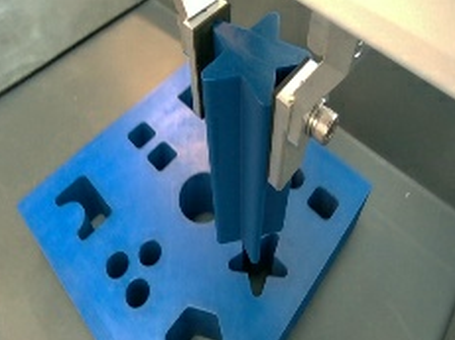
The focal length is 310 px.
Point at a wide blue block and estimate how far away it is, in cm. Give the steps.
Position in the image: (121, 225)
Edges: (49, 178), (291, 325)
Size in pixels = √((291 - 49)² + (325 - 178)²) = 283 px
Real size ≈ 24.1 cm
Distance = focal length × real size / size in pixels = 310 × 24.1 / 283 = 26.4 cm
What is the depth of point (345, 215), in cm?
26.7
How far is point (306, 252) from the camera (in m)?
0.251
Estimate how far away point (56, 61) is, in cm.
46.4
